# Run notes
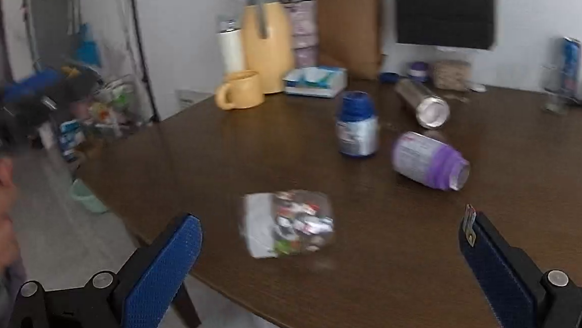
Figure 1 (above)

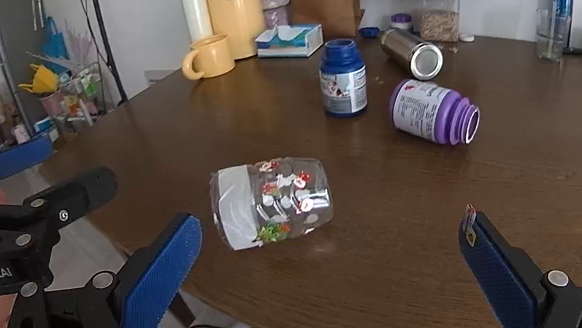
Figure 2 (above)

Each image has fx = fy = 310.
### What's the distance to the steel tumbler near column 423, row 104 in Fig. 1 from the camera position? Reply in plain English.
Relative to the camera, the steel tumbler near column 423, row 104 in Fig. 1 sits at a depth of 560 mm.

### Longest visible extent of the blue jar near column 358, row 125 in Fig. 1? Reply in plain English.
Measured along its longest side, the blue jar near column 358, row 125 in Fig. 1 is about 105 mm.

